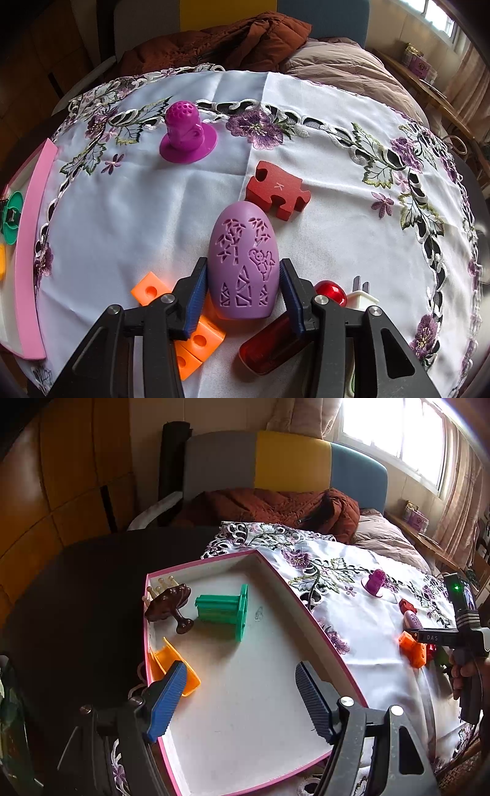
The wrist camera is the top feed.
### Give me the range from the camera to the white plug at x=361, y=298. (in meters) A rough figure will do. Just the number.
0.09

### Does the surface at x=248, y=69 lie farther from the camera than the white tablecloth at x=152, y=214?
yep

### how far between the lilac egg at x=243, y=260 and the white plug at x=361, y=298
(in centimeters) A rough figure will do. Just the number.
8

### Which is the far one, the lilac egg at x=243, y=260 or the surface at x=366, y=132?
surface at x=366, y=132

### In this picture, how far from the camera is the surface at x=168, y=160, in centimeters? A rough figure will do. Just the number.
16

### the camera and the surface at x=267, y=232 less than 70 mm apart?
nope

